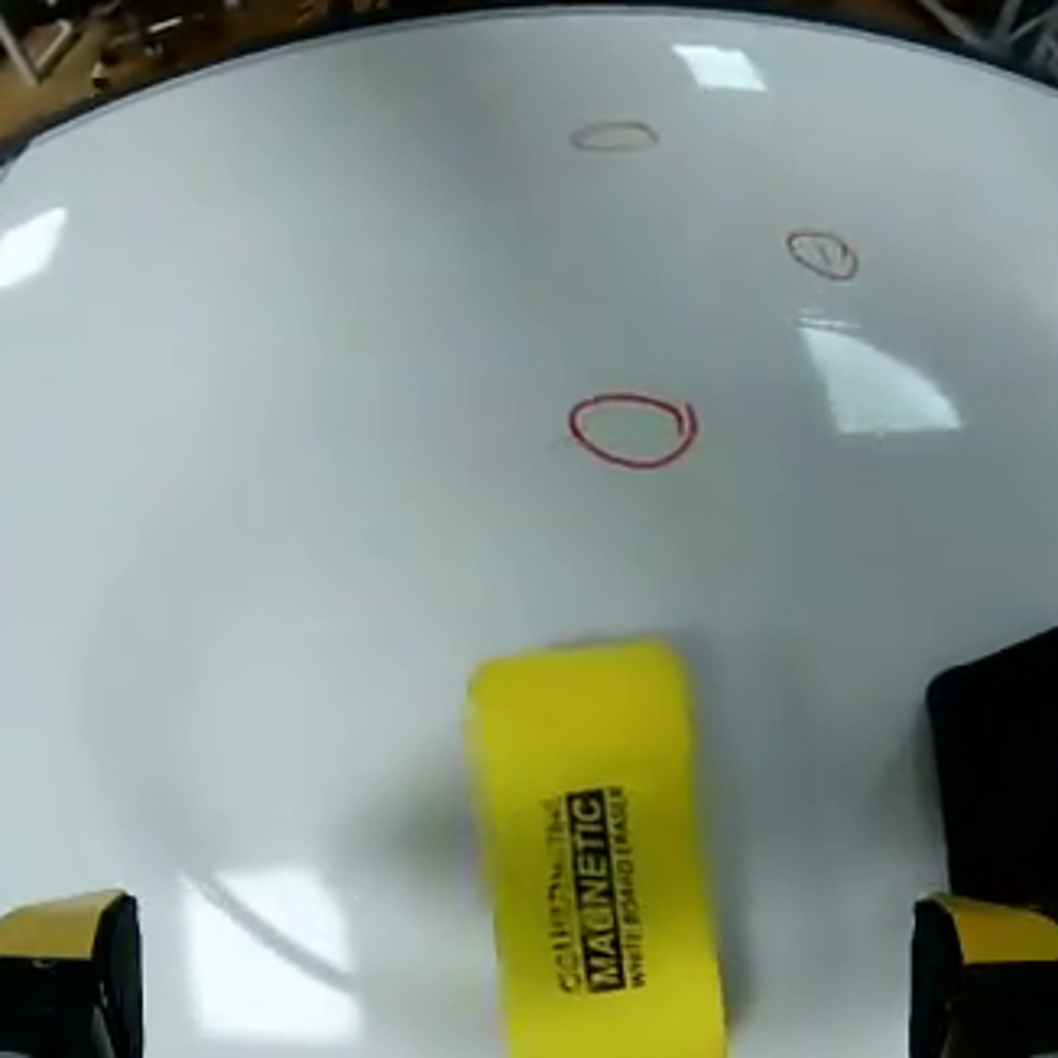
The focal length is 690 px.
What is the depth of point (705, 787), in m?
0.169
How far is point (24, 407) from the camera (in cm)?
21.9
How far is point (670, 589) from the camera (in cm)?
18.5
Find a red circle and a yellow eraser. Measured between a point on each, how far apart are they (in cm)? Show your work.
Red circle: at (679, 417), depth ~ 20.0 cm
Yellow eraser: at (579, 735), depth ~ 14.9 cm
Offset across the image ~ 9.4 cm
Depth offset = 20.0 - 14.9 = 5.1 cm
Distance = sqrt(offset across the image**2 + depth offset**2) = sqrt(9.4**2 + 5.1**2) = 10.7 cm
